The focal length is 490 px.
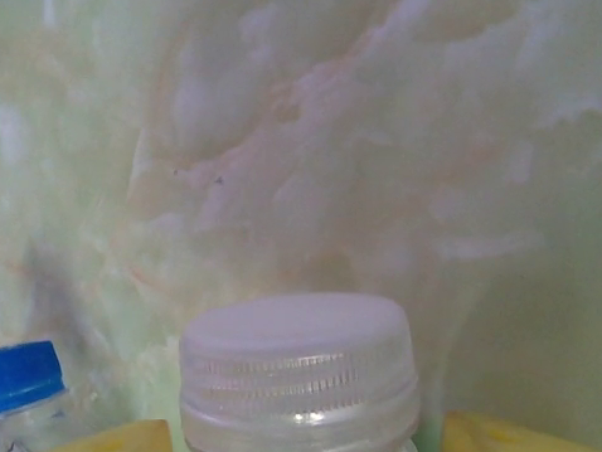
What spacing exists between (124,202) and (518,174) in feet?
0.362

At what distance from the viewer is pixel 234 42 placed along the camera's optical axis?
118 mm

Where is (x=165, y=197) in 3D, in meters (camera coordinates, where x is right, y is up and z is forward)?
(-0.038, 0.008, 0.138)

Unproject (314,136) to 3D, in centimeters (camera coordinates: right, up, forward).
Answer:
(0.3, 2.0, 10.9)

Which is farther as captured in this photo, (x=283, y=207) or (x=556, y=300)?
(x=283, y=207)

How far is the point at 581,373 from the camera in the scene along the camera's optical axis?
0.280 feet

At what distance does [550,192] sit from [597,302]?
20mm

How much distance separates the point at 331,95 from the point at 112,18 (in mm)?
76

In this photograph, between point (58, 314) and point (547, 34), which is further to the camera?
point (58, 314)

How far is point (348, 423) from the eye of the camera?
0.238 feet

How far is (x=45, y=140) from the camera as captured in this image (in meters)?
0.167

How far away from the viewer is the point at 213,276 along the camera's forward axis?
0.131 meters

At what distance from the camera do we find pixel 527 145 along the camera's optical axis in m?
0.086

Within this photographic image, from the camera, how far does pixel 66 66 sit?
0.508 feet

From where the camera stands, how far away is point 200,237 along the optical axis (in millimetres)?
132

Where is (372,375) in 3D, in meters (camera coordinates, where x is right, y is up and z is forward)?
(0.011, -0.023, 0.074)

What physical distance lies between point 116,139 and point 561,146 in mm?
118

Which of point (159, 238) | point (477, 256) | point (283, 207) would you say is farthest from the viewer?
point (159, 238)

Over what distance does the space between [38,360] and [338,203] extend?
0.357 ft

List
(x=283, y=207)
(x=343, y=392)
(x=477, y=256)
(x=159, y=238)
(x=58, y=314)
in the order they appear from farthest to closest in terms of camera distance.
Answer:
(x=58, y=314) → (x=159, y=238) → (x=283, y=207) → (x=477, y=256) → (x=343, y=392)

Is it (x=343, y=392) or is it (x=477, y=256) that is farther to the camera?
(x=477, y=256)

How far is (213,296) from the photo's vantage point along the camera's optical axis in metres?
0.132

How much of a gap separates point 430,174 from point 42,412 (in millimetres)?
134
